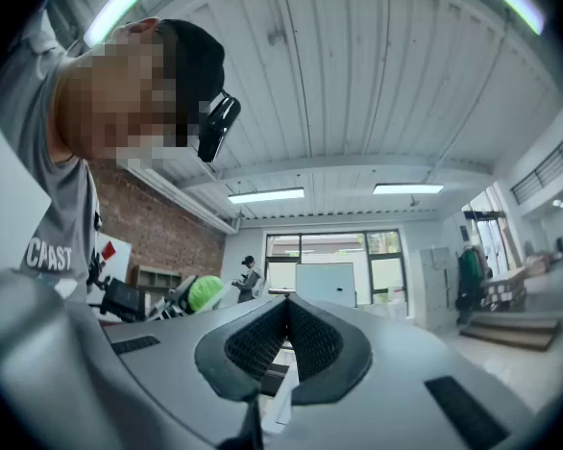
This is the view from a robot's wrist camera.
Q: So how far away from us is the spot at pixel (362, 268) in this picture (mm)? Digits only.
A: 2554
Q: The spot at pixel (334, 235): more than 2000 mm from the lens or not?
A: Yes.
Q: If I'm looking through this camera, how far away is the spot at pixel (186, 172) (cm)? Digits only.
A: 208
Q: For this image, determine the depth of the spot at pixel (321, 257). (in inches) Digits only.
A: 117
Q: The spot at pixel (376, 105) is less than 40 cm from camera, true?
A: No.
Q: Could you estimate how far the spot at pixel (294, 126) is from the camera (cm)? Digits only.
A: 142
